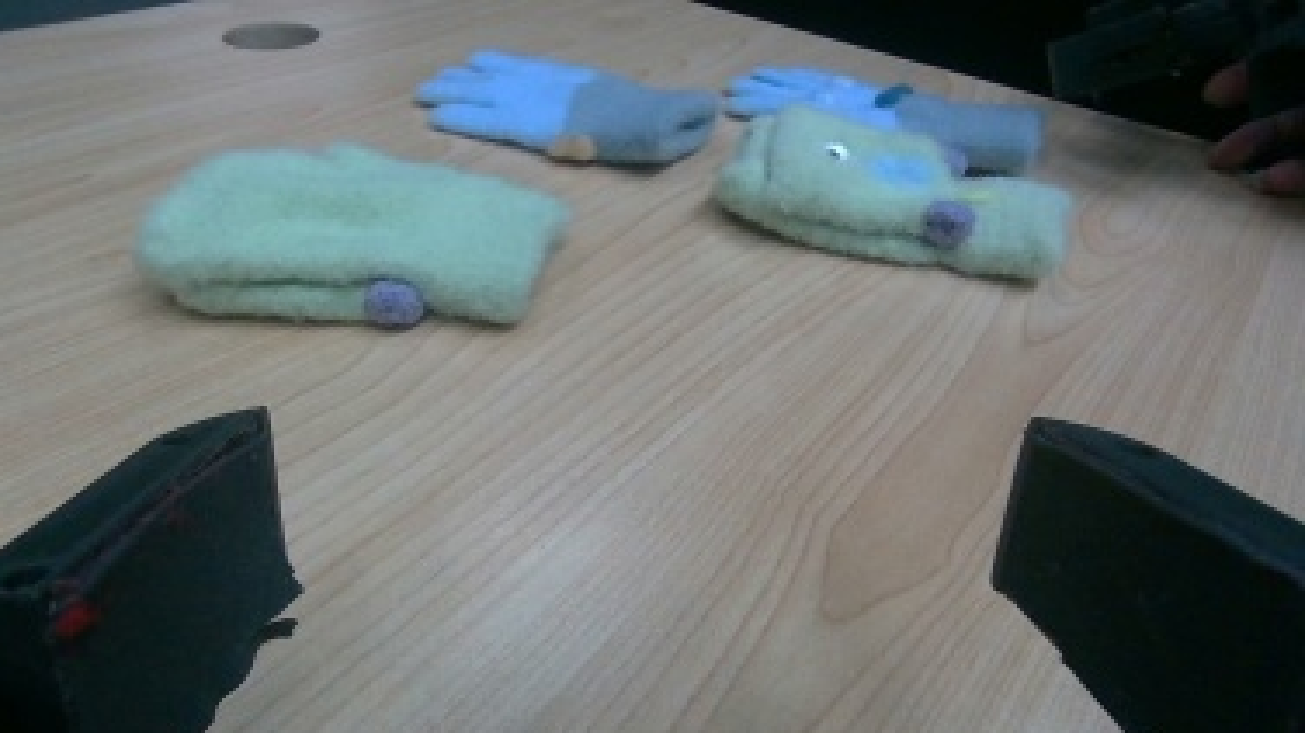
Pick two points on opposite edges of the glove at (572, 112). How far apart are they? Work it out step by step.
True span ≈ 12.6 cm
Endpoints: (426, 87), (706, 136)
Apparent span = √((706 - 426)² + (136 - 87)²) = 284 px
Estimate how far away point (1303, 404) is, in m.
0.208
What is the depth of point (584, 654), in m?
0.138
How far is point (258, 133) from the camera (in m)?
0.304
